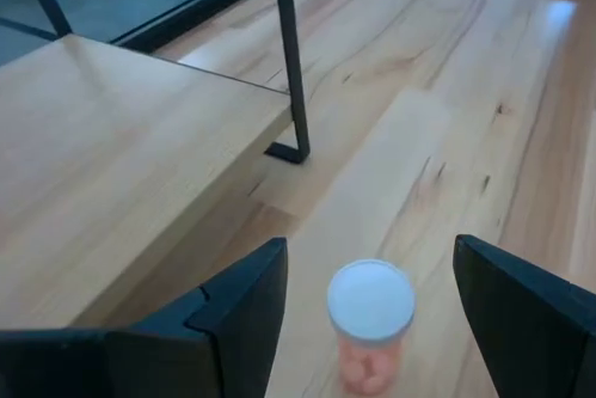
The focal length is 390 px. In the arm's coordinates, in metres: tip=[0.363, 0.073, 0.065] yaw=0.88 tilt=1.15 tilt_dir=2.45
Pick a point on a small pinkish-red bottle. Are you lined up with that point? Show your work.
Small pinkish-red bottle: pixel (369, 341)
Spot straight below the gripper: (368, 280)
Error right in the image: about -0.001 m
Error up in the image: about -0.018 m
Image right, in the arm's axes = (cos(yaw), sin(yaw)) = (cos(0.88), sin(0.88)) = (0.637, 0.771)
Image up, in the arm's axes = (-sin(yaw), cos(yaw)) = (-0.771, 0.637)
Move = error right * image right + error up * image up = -0.001 * (0.637, 0.771) + (-0.018) * (-0.771, 0.637) = (0.013, -0.012) m
Target = tip + move = (0.363, 0.073) + (0.013, -0.012) = (0.376, 0.061) m
Length of the move = sqrt(0.013^2 + (-0.012)^2) = 0.018 m
Lined up (within 0.02 m)? 0.018 < 0.02, so yes
